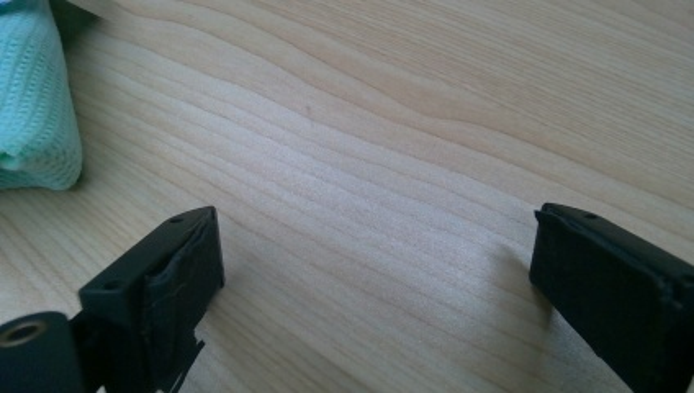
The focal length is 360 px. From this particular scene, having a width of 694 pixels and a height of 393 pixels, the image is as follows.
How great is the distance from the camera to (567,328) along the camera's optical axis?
9.4cm

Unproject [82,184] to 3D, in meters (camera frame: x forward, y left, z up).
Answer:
(0.114, 0.085, 0.004)

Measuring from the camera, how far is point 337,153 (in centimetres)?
12.0

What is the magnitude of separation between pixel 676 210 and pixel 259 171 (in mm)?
132

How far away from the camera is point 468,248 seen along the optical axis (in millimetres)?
105

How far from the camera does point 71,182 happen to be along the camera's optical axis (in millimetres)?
110

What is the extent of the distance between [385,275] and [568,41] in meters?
0.128

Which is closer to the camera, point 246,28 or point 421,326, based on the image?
point 421,326

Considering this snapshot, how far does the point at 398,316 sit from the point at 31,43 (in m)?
0.139

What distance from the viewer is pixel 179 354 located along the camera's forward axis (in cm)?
6.6

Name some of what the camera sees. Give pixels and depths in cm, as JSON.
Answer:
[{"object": "mint cloth", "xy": [31, 107], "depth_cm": 10.2}]

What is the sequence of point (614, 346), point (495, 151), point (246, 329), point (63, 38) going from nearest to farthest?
point (614, 346), point (246, 329), point (495, 151), point (63, 38)

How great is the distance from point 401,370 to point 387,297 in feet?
0.061

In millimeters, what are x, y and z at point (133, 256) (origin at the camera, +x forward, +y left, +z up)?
(64, 38, -11)

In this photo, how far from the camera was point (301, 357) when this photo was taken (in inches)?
3.57

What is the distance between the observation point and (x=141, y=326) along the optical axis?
0.189ft

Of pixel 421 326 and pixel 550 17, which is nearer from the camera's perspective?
pixel 421 326

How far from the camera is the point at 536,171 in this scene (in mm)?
117
